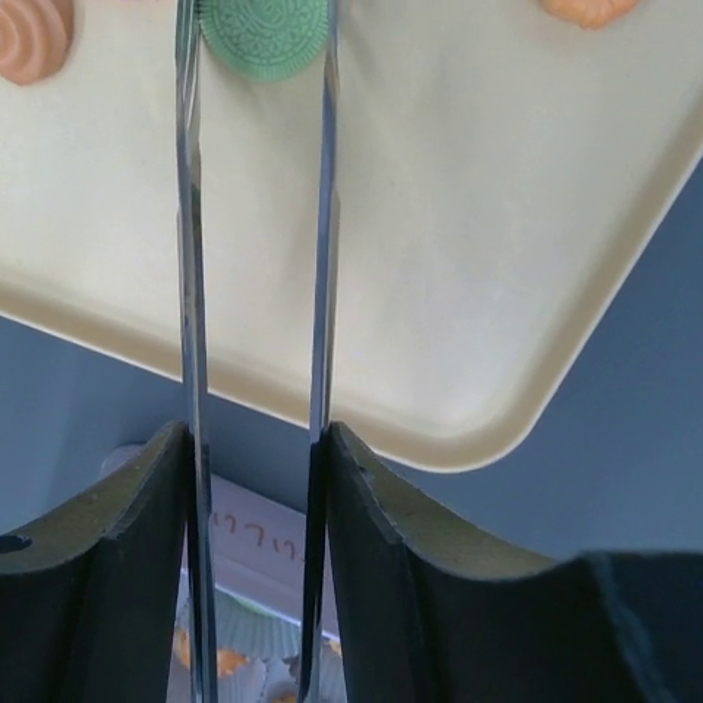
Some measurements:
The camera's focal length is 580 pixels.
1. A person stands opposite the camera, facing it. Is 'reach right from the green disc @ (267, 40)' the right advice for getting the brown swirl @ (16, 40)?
yes
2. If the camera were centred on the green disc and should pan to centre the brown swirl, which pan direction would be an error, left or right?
right
